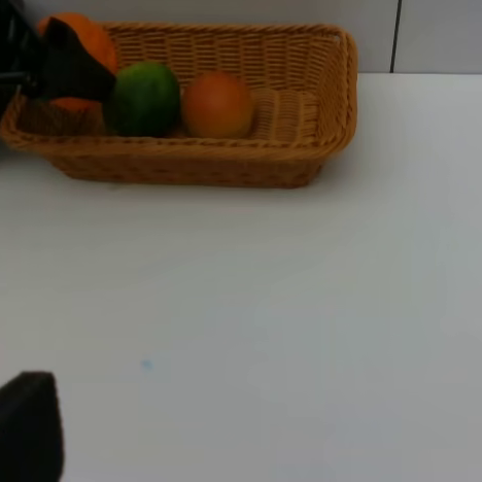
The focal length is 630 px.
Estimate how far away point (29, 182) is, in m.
0.565
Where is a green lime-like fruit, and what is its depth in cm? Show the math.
Location: (144, 97)
Edges: (109, 99), (179, 99)
Size in the image = 179 - 109 = 70 px
Actual size ≈ 6.3 cm
Depth = focal length · actual size / size in the image = 630 · 6.3 / 70 = 56.7 cm
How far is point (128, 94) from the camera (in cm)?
54.7
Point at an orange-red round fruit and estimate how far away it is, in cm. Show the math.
Location: (216, 103)
Edges: (181, 105), (255, 105)
Size in the image = 255 - 181 = 74 px
Actual size ≈ 6.8 cm
Depth = focal length · actual size / size in the image = 630 · 6.8 / 74 = 57.9 cm
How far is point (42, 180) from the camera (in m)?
0.566
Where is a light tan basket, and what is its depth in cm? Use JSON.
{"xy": [199, 168], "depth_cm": 52.2}
